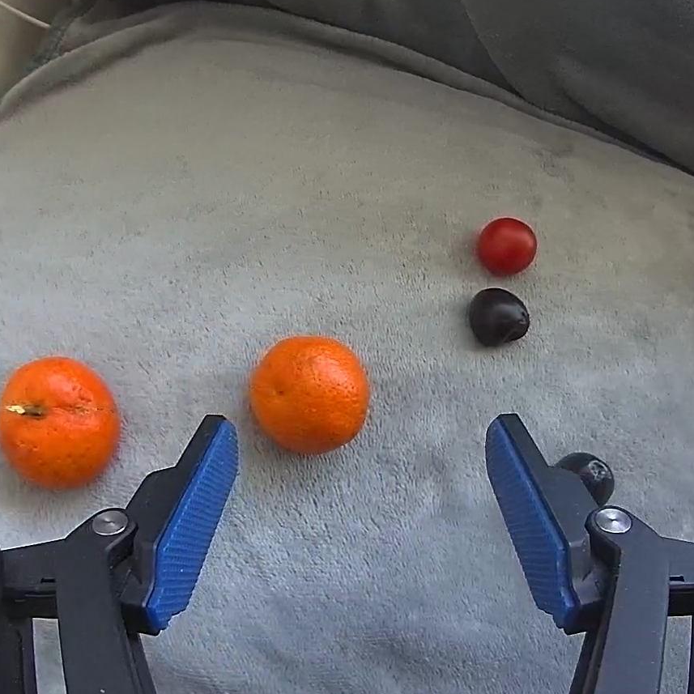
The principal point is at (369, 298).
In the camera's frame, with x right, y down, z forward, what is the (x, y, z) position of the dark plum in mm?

(52, 8, 185)

